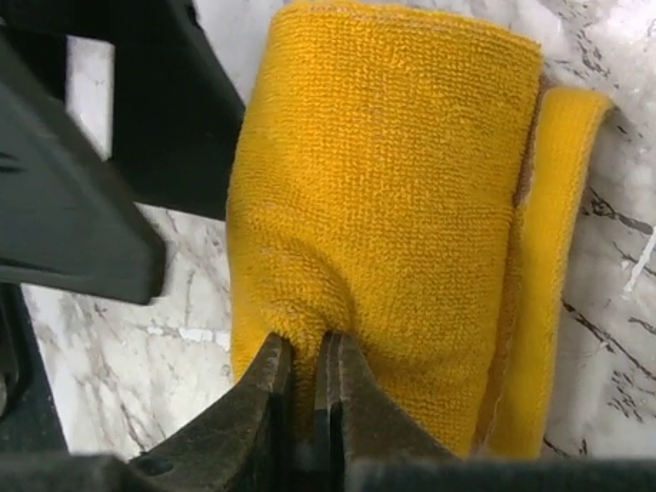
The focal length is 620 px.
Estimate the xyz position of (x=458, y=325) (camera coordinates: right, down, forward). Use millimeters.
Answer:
(31, 19, 145)

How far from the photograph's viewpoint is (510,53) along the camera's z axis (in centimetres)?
14.5

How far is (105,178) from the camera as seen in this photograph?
123 millimetres

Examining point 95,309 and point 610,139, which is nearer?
point 610,139

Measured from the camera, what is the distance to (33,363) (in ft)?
1.292

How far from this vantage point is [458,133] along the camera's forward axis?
14.2cm

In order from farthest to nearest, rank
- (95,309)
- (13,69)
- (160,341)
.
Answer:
(95,309) > (160,341) > (13,69)

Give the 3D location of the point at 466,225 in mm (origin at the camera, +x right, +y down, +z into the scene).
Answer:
(33, -5, 145)

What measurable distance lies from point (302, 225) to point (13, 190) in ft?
0.196

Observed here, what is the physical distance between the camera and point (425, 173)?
140 mm

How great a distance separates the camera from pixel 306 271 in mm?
139

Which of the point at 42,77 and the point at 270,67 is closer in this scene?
the point at 270,67

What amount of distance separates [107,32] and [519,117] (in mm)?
134

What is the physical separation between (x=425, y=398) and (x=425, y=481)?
0.116 meters

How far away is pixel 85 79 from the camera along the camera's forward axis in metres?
0.374

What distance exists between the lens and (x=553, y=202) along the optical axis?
0.488ft

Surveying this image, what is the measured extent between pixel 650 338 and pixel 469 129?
6.7 cm

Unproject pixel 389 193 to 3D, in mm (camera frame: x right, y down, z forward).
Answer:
(14, -12, 138)

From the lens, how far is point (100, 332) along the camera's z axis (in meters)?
0.335

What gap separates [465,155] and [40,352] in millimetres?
335

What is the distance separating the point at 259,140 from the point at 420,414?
75 millimetres

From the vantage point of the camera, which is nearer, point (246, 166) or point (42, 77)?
point (246, 166)

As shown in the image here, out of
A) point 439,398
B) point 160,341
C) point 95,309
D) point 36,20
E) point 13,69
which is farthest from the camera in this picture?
point 95,309
